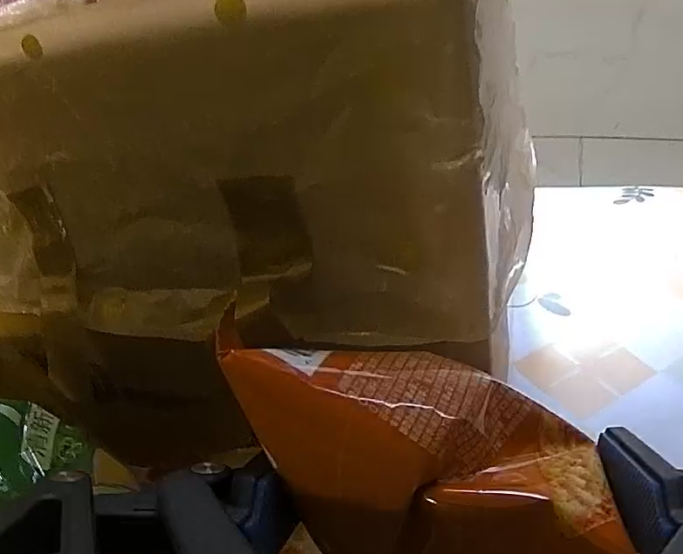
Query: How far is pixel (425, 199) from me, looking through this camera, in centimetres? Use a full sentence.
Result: The image puts pixel (425, 199) at a depth of 20cm.
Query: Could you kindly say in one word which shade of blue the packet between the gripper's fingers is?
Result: Orange
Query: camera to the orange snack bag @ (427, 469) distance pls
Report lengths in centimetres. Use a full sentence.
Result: The camera's distance to the orange snack bag @ (427, 469) comes out to 11cm.
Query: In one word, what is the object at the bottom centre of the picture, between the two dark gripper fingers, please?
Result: Packet
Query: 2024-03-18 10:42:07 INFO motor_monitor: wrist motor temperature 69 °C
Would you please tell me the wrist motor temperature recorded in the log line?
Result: 69 °C
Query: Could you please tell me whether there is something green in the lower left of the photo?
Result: Yes, there is something green in the lower left.
